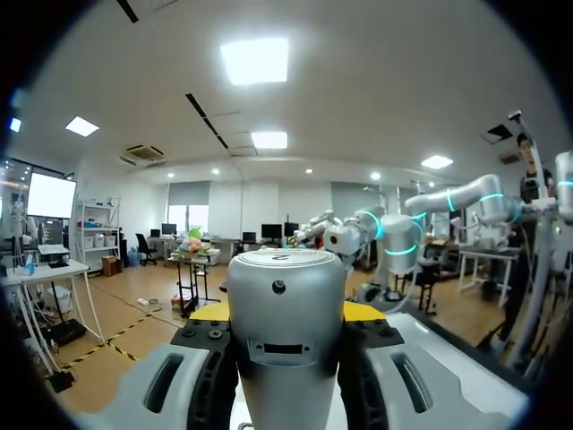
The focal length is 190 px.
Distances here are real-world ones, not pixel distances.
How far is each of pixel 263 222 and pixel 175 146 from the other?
2.777 meters

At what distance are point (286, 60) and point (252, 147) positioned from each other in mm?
2272

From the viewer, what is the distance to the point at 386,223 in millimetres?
503

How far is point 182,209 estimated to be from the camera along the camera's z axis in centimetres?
460.1

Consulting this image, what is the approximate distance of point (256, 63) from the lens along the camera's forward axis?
126.1cm

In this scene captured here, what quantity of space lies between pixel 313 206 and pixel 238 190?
1.986 m

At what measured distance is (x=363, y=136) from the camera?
9.228 ft

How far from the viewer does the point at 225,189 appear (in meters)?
4.727

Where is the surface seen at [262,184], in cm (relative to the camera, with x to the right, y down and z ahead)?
(-72.9, -94.8, 480.1)

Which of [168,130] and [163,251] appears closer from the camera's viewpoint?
[168,130]

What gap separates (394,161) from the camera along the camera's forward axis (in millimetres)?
3746

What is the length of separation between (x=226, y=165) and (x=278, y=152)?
125.7 cm

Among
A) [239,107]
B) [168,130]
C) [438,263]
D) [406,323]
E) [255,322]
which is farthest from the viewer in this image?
[168,130]

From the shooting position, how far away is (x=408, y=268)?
1.580ft

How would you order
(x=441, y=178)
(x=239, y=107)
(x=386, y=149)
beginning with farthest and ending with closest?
1. (x=441, y=178)
2. (x=386, y=149)
3. (x=239, y=107)

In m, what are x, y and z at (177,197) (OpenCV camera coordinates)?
(-3.166, -0.677, 4.601)

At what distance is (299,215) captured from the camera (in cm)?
477.3

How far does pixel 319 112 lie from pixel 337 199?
275.0cm

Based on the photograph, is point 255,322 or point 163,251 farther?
point 163,251

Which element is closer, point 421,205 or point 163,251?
point 421,205

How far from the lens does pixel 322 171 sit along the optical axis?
4531 millimetres

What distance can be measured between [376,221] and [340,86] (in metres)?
1.900

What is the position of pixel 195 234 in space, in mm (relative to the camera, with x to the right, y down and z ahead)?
(-1145, 151, 2075)
